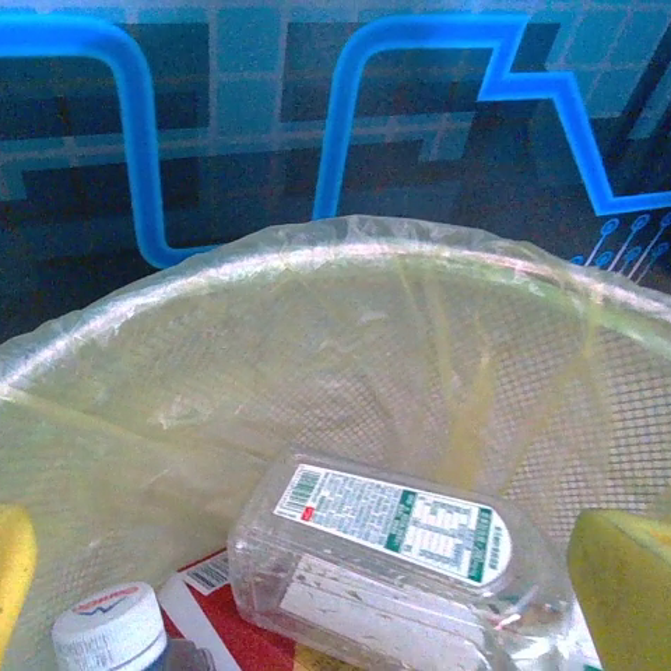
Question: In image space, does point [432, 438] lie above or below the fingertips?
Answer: Above.

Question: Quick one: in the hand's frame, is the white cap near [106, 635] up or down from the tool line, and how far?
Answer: 8.0 centimetres down.

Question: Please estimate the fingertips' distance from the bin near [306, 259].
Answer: Approximately 8.6 centimetres.

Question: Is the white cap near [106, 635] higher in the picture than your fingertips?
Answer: No.

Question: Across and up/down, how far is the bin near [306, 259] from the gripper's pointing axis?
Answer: 0.1 centimetres right, then 2.0 centimetres up.

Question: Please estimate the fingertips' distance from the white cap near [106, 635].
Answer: Approximately 10.5 centimetres.

